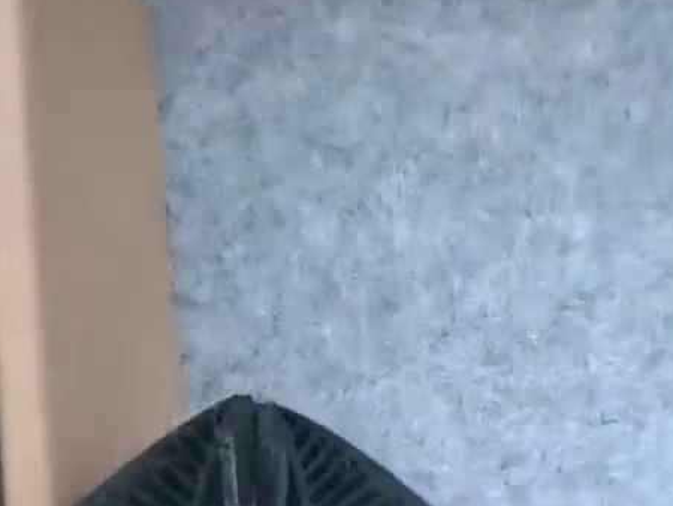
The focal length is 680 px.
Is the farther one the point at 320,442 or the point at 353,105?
the point at 353,105

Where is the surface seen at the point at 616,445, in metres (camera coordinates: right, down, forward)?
(0.071, 0.049, 0.172)

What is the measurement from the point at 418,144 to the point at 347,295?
43 millimetres

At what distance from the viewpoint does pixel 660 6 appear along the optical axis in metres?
0.175

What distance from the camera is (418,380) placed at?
177mm

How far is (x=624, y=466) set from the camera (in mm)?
172

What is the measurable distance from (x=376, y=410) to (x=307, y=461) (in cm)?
7.1

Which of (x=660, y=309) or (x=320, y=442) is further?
(x=660, y=309)

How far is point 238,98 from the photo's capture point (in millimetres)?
183

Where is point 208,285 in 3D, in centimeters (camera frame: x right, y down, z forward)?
(-3.4, 0.9, 18.3)

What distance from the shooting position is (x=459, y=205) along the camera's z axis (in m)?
0.177

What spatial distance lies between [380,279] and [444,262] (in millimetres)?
17

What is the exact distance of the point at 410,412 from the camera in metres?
0.177

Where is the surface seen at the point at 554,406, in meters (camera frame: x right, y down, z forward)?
(0.056, 0.039, 0.174)

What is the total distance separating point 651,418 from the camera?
6.77 inches

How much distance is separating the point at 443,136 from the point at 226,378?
0.281 feet

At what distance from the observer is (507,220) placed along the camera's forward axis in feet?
0.579

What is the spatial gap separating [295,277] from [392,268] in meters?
0.026

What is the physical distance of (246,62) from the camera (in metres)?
0.183

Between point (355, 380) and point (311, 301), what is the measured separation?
2.4 centimetres
